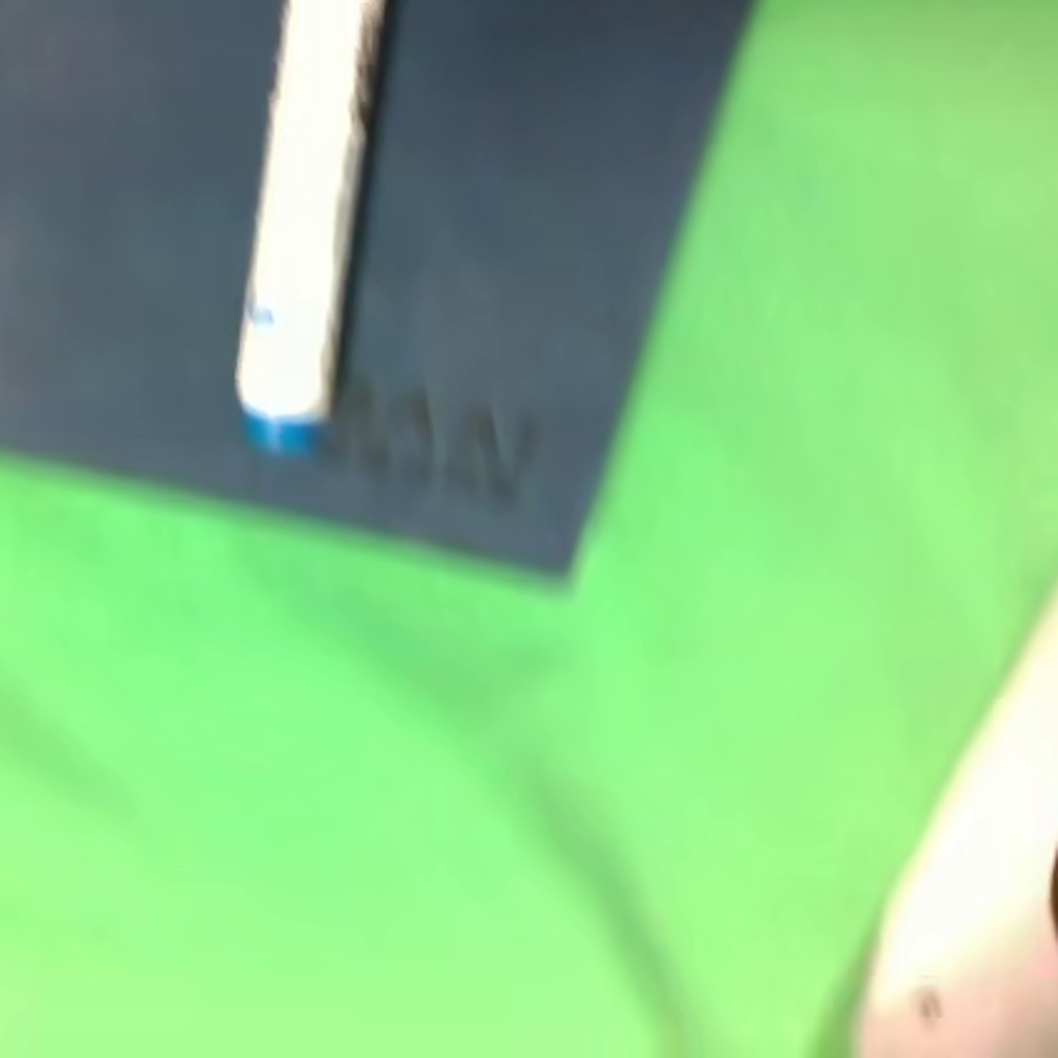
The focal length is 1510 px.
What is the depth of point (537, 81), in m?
0.28
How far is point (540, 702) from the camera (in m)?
0.32
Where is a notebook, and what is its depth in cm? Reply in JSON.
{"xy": [56, 185], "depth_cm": 28.0}
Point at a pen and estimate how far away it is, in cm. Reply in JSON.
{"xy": [318, 160], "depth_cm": 26.4}
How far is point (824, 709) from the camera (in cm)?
32.4
